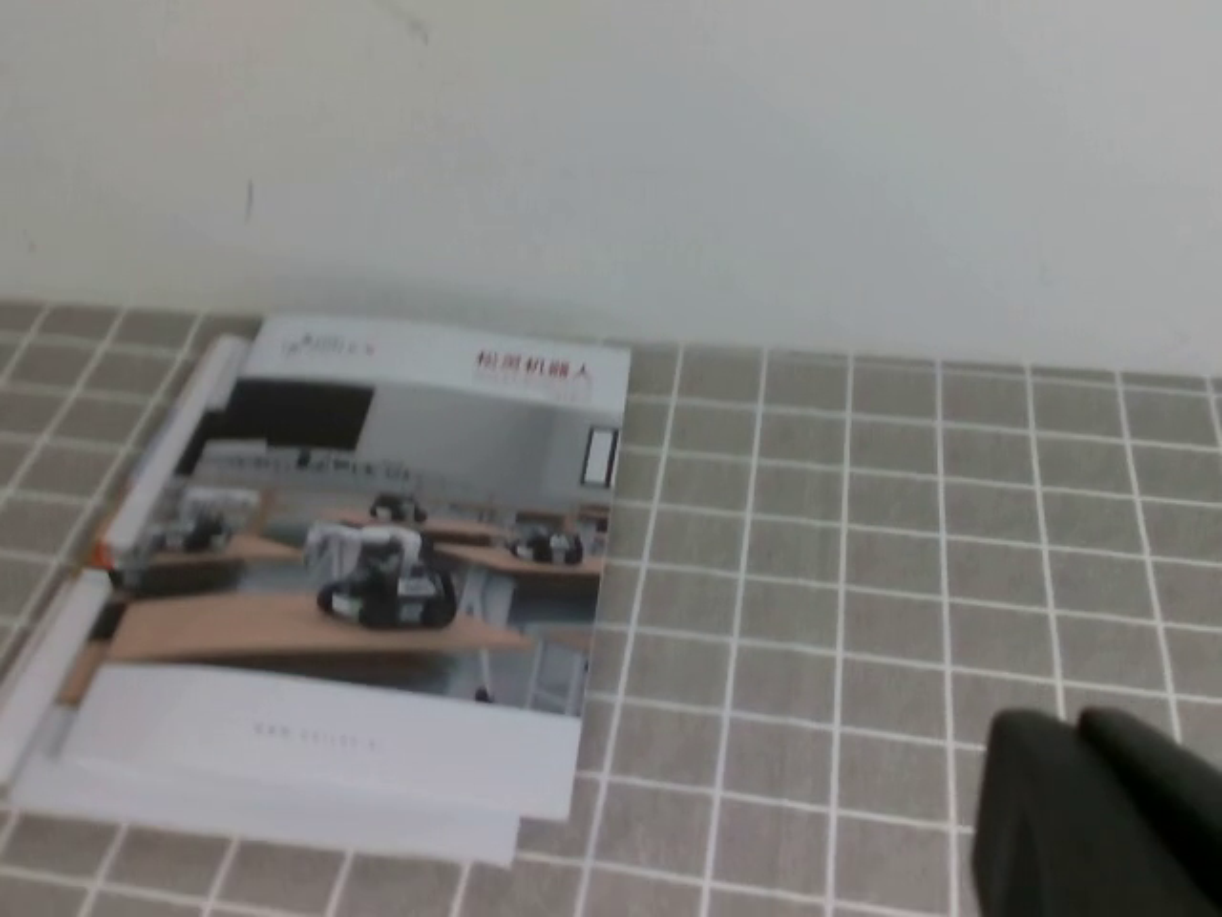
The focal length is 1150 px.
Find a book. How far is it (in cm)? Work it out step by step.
Position in the image: (340, 606)
Edge pixels: (94, 548), (594, 613)
Apparent span = sqrt((594 - 94)^2 + (613 - 548)^2) = 504 px
True span: about 23.7 cm
Distance = focal length * true span / apparent span = 1150 * 23.7 / 504 = 54.1 cm
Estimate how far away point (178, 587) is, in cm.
53.3
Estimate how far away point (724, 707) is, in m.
0.515
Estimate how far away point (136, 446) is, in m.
0.610
